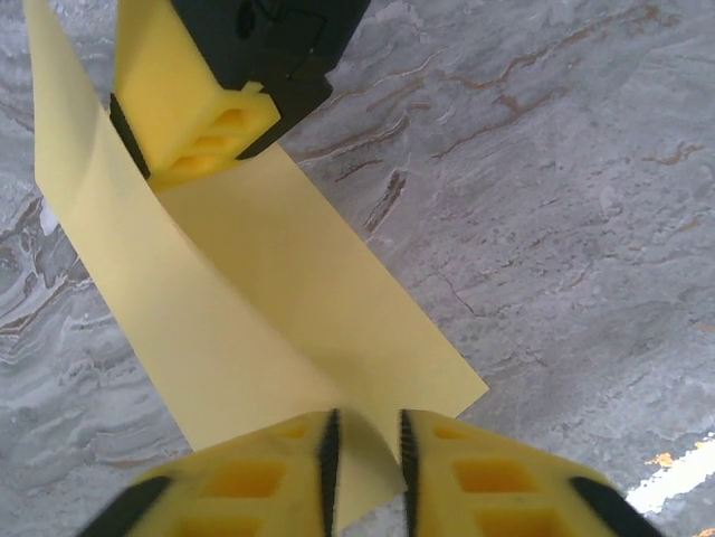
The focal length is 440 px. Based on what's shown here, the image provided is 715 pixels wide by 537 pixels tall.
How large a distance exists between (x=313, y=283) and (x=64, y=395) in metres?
0.12

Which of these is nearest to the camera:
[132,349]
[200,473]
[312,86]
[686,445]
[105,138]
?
[200,473]

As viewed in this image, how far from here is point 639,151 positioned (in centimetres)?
13.5

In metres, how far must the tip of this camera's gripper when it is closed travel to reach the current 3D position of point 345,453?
0.06

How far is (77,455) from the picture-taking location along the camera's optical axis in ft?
0.56

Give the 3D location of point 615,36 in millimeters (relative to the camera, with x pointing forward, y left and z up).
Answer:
(143, -83, 77)

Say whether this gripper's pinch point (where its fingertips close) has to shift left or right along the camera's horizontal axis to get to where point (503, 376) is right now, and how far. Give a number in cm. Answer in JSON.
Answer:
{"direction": "right", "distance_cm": 4.2}

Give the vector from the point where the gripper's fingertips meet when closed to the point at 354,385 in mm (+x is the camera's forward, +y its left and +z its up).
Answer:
(53, 4, -4)

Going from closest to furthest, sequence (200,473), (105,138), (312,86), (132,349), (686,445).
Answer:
(200,473)
(312,86)
(686,445)
(105,138)
(132,349)

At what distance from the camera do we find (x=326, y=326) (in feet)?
0.50

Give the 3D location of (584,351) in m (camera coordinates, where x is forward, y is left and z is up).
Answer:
(0.131, -0.067, -0.025)

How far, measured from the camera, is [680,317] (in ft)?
0.41

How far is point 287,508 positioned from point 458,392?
0.302 feet

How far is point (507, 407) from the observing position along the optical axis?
134mm

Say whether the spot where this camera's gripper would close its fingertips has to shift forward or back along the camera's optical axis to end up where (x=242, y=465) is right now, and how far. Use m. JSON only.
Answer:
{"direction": "back", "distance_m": 0.024}

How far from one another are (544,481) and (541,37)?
145mm

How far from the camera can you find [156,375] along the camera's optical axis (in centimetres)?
16.5

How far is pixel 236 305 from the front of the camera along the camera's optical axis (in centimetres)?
16.2

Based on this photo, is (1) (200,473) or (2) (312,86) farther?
(2) (312,86)

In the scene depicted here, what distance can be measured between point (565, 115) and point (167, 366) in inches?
6.57

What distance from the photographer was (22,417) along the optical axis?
0.18 meters

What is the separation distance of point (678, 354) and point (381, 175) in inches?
4.20

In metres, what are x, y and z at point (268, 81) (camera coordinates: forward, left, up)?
(0.084, 0.018, 0.036)

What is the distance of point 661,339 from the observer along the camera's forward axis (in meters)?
0.13

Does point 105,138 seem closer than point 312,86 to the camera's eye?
No

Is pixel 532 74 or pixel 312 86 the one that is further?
pixel 532 74

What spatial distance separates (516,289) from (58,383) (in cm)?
18.2
